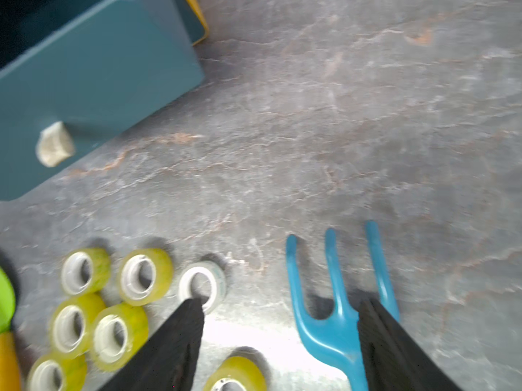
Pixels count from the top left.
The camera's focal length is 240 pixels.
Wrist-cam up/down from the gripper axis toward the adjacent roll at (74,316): Down
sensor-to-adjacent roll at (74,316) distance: 23.7 centimeters
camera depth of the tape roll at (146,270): 23.6 centimeters
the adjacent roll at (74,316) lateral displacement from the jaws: Left by 19.9 centimeters
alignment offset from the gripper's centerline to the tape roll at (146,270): Left by 12.8 centimeters; down by 9.3 centimeters
